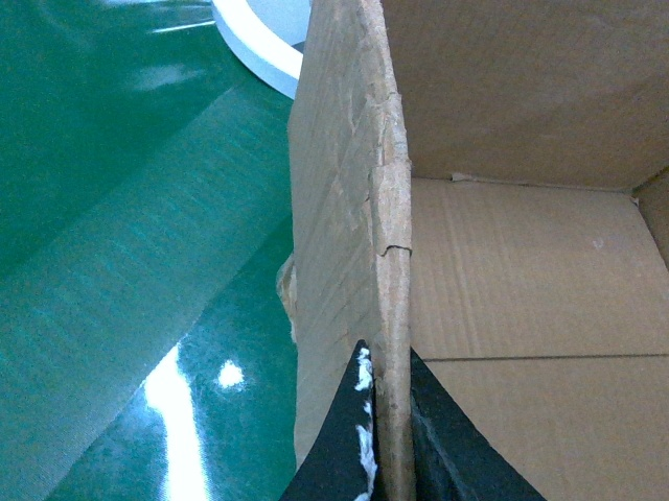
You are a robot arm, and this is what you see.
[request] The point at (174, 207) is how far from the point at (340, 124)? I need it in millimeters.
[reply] That's roughly 282 mm.
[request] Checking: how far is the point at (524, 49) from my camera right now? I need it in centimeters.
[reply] Maybe 24.8 cm.
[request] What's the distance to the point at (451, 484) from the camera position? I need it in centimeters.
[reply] It's about 6.1 cm away.
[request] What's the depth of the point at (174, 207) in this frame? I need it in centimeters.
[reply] The camera is 37.2 cm from the point at (174, 207).
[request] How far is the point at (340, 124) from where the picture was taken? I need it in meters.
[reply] The point at (340, 124) sits about 0.134 m away.
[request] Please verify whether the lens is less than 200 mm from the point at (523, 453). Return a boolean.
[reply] false
